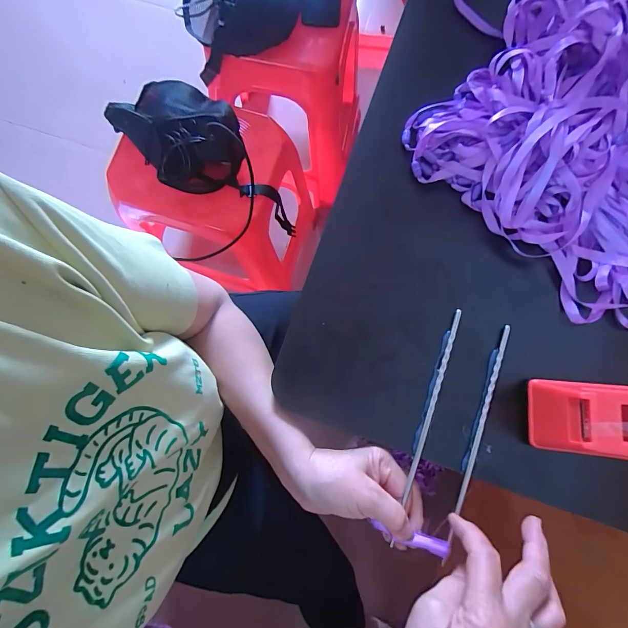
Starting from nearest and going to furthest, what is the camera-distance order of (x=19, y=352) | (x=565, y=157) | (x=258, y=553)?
(x=19, y=352), (x=565, y=157), (x=258, y=553)

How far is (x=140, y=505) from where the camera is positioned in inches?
10.15

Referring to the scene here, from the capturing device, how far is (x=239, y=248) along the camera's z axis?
73.6cm

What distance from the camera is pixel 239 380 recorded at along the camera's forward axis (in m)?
0.353

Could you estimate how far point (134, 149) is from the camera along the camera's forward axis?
27.12 inches

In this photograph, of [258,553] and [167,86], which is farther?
[167,86]

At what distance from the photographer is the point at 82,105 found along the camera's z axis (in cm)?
160.9

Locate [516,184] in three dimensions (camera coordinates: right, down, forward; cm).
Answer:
(19.2, -12.3, 33.9)

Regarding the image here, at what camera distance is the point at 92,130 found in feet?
5.323

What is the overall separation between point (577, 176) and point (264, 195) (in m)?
0.492

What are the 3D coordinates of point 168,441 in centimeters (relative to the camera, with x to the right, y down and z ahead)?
(-11.0, 9.7, 27.1)

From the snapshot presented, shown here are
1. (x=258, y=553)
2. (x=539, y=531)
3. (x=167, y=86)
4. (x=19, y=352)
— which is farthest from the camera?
(x=167, y=86)

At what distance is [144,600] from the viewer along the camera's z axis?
257mm

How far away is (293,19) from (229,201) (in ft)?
1.569

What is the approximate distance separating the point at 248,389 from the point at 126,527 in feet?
0.468

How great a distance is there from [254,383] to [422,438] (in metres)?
0.168

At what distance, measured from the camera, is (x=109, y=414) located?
0.760 feet

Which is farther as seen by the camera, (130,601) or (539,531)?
(539,531)

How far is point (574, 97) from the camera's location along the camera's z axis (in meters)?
0.351

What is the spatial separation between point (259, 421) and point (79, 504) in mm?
157

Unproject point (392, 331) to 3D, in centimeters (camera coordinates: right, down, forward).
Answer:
(7.7, 1.7, 34.9)

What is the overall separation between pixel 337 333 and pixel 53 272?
0.229 meters

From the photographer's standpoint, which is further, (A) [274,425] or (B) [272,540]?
(B) [272,540]
